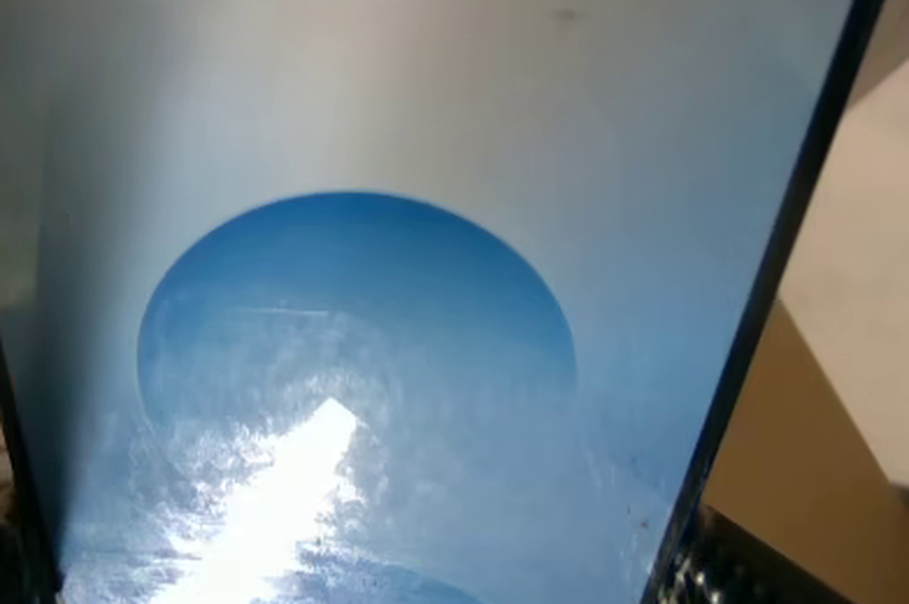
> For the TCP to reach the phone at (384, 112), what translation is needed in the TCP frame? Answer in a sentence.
Using the gripper's own axes, the move from the fingertips to the phone is 0.3cm to the right, 5.7cm up and 0.9cm back.
